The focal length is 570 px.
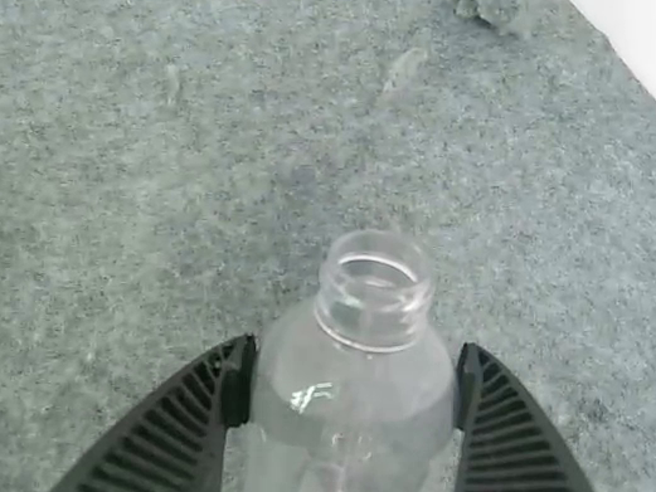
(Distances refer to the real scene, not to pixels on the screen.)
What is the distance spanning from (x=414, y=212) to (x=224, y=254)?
11.1cm

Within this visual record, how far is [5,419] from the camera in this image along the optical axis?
23.6 cm

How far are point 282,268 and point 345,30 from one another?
175mm

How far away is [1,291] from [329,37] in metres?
0.240

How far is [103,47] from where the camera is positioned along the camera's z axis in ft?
1.061

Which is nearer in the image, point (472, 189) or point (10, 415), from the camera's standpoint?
point (10, 415)

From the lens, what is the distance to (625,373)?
1.037ft

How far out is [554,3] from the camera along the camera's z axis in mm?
436

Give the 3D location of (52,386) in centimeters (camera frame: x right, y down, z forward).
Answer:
(-11.9, 6.1, 24.5)

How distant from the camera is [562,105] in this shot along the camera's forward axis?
39.0cm

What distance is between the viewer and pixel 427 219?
0.323m

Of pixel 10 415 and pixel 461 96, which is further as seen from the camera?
pixel 461 96

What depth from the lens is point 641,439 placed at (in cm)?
30.2

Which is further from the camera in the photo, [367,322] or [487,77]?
[487,77]

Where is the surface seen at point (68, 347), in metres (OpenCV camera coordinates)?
(-0.116, 0.046, 0.253)

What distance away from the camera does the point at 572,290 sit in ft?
1.080

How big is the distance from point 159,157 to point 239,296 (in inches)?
3.44
